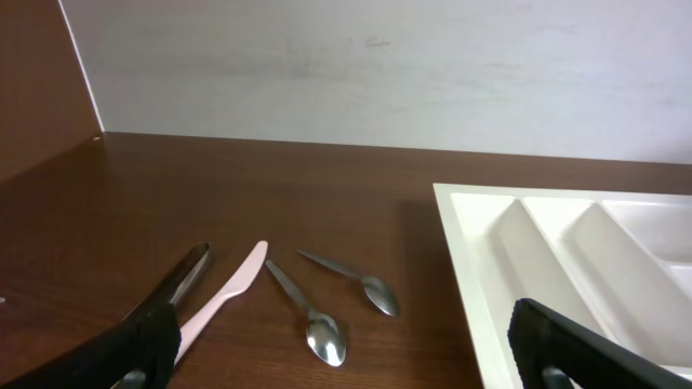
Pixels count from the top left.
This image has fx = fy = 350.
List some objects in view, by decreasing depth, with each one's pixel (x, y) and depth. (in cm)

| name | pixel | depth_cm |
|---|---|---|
| pink plastic knife | [247, 272] | 34.4 |
| white cutlery tray | [617, 265] | 33.5 |
| metal spoon | [380, 294] | 31.4 |
| metal spoon | [324, 338] | 27.4 |

